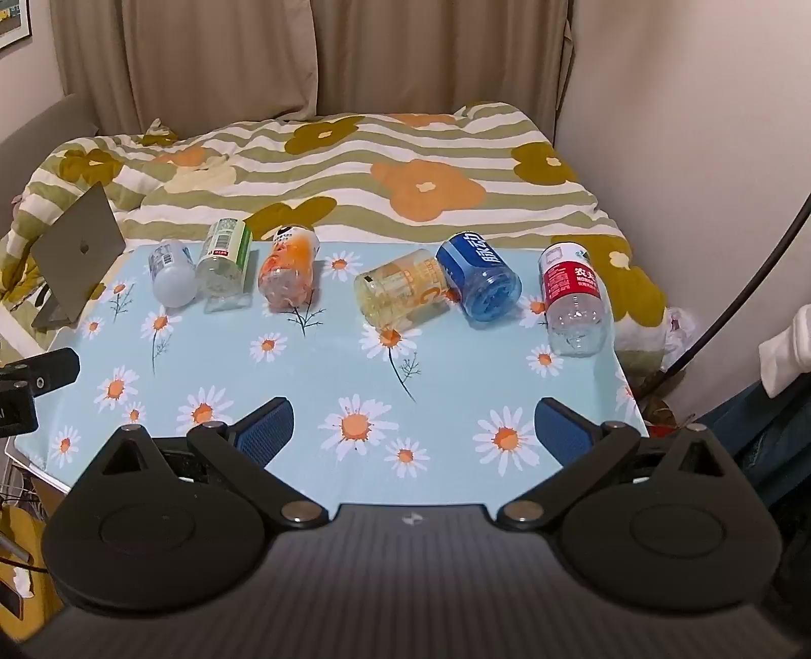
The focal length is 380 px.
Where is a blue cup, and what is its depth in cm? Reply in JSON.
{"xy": [479, 277], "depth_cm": 36.6}
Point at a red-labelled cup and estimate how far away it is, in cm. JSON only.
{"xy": [573, 299], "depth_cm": 35.0}
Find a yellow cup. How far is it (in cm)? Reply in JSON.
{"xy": [401, 292], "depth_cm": 36.0}
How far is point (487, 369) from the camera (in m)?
0.359
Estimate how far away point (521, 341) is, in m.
0.382
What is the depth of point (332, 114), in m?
1.354
